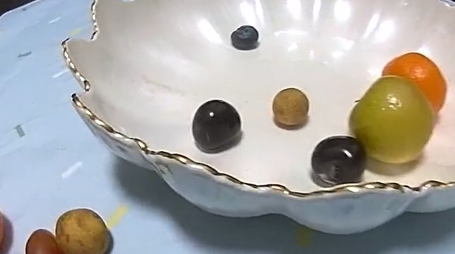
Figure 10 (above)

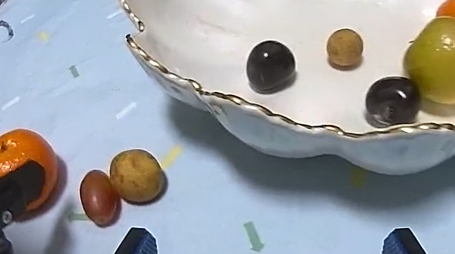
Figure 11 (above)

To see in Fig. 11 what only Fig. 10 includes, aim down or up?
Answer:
up
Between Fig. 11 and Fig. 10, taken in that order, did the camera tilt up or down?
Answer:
up
